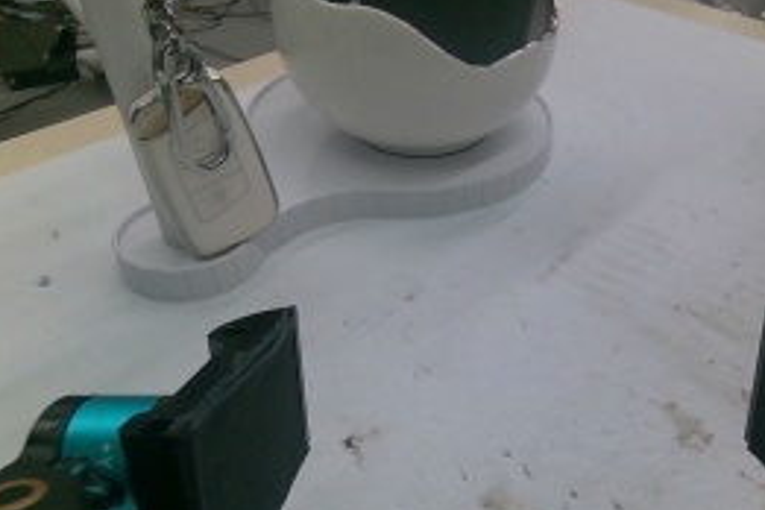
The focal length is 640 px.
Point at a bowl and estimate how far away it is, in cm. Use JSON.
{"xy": [417, 65], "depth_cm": 26.1}
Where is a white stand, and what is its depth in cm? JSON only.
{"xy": [341, 183], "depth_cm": 30.0}
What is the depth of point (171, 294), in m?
0.256
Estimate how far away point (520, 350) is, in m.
0.249
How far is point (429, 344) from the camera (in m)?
0.248
